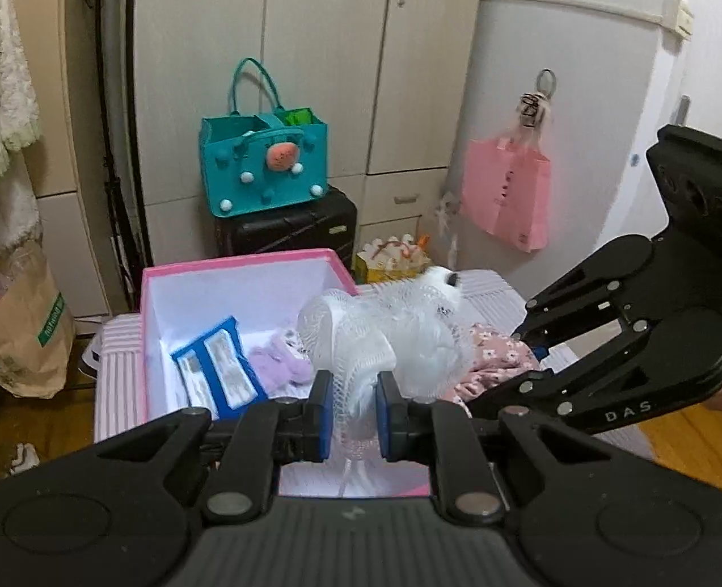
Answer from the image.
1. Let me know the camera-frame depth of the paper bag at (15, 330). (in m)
Around 0.753 meters
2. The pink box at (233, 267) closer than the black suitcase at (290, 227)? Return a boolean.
True
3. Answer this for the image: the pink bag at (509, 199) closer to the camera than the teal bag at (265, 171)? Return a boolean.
False
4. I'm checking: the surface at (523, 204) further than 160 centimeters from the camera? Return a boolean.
False
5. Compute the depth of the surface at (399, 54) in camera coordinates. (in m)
Around 1.105 meters
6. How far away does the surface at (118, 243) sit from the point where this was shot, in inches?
Around 49.4 inches
